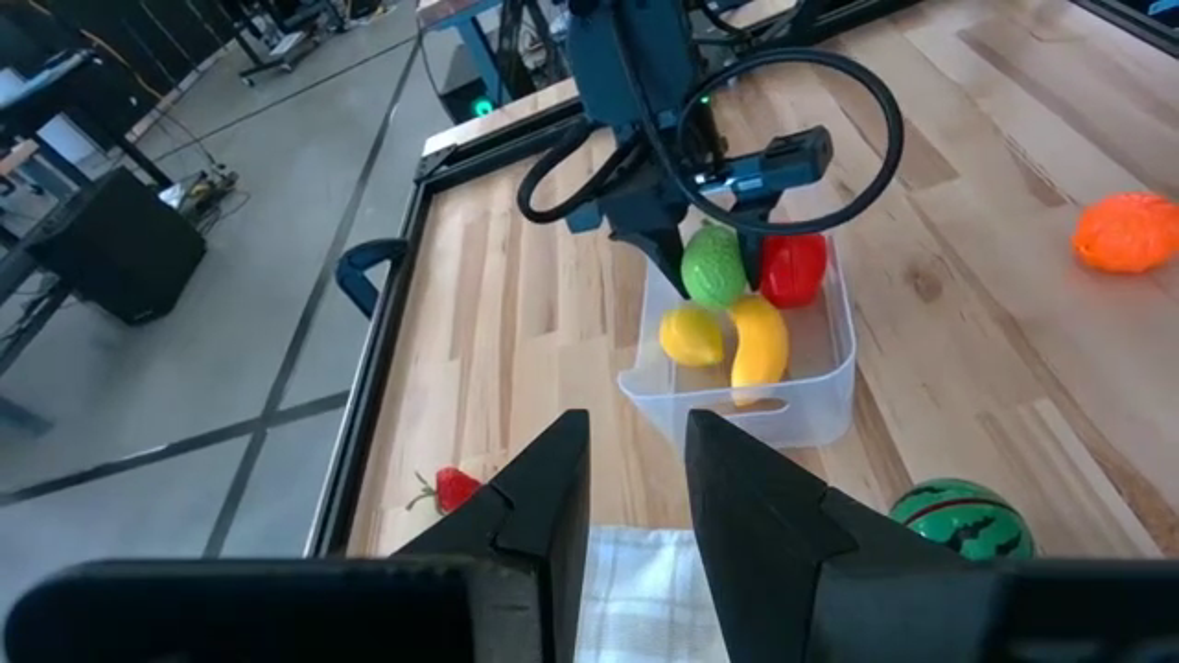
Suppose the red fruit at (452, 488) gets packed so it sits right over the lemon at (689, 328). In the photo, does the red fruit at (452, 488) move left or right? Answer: Right.
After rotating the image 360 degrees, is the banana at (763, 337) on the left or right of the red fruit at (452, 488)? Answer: Right.
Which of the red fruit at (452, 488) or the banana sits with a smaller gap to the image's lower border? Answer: The red fruit.
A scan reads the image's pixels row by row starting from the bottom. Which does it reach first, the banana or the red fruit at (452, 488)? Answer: The red fruit.
